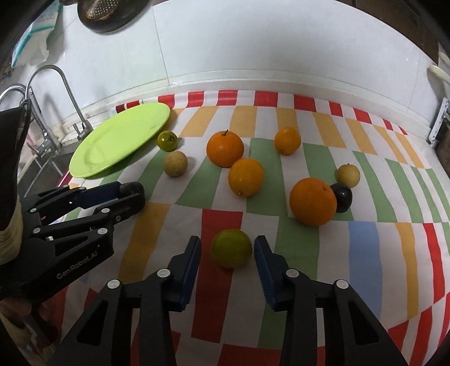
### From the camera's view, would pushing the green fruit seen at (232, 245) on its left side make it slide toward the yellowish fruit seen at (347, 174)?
Yes

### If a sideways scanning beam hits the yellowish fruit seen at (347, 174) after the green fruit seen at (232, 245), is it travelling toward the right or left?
Right

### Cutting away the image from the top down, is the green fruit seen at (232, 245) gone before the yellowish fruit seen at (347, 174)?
No

